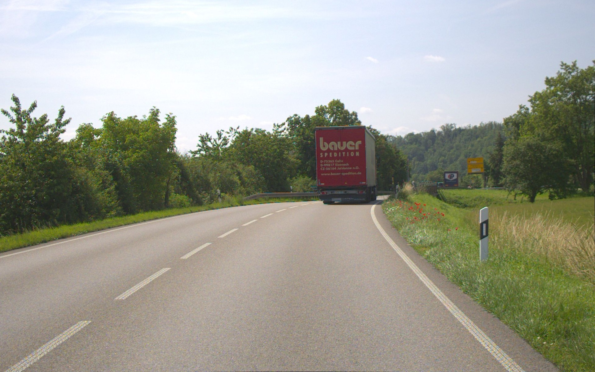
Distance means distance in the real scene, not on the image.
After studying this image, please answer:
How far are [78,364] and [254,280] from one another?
21.4ft

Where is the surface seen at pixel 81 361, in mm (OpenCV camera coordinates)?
(-1692, 1414, 8412)

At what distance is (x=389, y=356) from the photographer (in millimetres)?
8816

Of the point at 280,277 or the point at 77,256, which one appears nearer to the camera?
the point at 280,277

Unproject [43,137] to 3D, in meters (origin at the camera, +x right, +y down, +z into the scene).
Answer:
(-9.13, -1.61, 38.49)

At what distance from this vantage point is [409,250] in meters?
20.1

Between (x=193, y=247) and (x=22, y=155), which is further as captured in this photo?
(x=22, y=155)

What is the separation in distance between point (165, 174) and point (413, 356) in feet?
162

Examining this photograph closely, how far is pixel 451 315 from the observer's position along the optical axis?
11304mm

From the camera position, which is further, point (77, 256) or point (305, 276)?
point (77, 256)

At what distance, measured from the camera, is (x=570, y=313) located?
414 inches

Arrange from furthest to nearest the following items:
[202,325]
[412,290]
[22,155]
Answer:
[22,155] > [412,290] > [202,325]

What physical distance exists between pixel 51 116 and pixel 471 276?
2727 centimetres

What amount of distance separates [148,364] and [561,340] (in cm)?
367

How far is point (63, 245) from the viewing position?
22905 millimetres

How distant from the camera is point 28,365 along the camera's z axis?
327 inches

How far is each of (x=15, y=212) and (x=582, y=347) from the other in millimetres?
30864

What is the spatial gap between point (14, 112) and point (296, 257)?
22.2m

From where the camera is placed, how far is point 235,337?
971 centimetres

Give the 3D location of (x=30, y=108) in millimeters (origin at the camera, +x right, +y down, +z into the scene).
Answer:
(-9335, -2569, 37387)

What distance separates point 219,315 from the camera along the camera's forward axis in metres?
11.1

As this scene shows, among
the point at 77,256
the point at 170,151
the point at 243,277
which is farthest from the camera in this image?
the point at 170,151

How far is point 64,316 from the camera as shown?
11.1m
